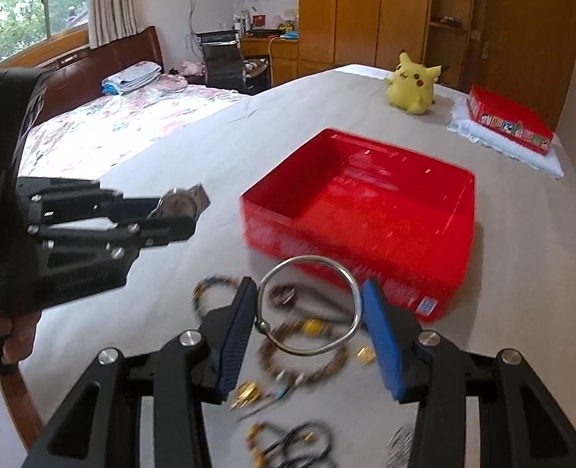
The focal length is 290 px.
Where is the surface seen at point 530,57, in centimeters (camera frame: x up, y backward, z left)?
(146.0, -140.2, -202.1)

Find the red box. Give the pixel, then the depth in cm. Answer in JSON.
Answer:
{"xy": [365, 208], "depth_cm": 39.6}

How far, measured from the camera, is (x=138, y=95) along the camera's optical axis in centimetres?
177.3

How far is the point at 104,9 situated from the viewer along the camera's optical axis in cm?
145.9

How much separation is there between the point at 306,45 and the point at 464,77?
1.402 metres

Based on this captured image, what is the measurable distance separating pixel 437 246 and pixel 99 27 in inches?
107.89

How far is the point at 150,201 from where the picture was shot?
186 millimetres

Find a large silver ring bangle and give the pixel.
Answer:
[309, 306]

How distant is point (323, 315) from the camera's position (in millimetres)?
279

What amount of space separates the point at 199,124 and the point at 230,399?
594mm

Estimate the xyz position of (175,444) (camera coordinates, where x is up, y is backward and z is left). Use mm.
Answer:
(-45, -45, 25)

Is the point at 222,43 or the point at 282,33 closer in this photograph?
the point at 222,43

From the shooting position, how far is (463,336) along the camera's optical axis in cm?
24.5

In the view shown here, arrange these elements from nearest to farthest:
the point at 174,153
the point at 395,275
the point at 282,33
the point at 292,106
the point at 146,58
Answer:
1. the point at 395,275
2. the point at 174,153
3. the point at 292,106
4. the point at 146,58
5. the point at 282,33

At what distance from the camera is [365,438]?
18.9cm

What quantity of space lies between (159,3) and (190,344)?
3102 millimetres

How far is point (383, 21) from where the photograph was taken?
5.250ft

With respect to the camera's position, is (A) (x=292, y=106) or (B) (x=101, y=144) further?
(B) (x=101, y=144)

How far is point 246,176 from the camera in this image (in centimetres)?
45.4
